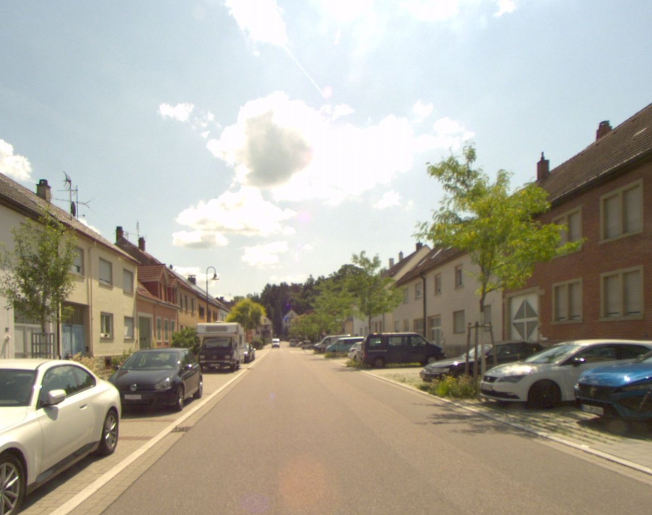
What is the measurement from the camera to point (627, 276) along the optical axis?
58.4ft

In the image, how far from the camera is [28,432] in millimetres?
4220

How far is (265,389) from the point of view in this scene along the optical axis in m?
16.1

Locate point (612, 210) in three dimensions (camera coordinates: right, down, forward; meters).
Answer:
(10.39, -1.52, 19.16)

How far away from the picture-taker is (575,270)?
20.8 meters

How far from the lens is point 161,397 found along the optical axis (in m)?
9.74

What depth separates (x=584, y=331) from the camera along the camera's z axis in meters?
19.7

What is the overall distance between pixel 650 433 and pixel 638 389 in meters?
1.09

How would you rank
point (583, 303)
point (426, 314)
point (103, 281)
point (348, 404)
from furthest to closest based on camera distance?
point (426, 314) > point (103, 281) > point (583, 303) > point (348, 404)

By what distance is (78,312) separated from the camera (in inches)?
838

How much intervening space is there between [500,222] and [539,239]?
5.58ft

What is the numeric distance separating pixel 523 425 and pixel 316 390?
24.9 ft

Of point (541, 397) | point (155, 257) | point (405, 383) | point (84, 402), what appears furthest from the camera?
point (155, 257)

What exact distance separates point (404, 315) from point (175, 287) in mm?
21772

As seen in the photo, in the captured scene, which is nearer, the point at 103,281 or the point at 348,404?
the point at 348,404

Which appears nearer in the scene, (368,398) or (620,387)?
(620,387)

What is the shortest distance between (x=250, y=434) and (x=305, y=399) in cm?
484

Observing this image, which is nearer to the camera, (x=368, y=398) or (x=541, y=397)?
(x=541, y=397)

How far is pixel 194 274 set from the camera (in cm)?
6782

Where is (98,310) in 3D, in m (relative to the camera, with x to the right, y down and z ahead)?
(-11.64, 2.67, 22.90)

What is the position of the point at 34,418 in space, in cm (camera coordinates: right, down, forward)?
(-308, 167, 448)

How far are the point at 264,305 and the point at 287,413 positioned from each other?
38876mm

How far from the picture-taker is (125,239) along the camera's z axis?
40762mm
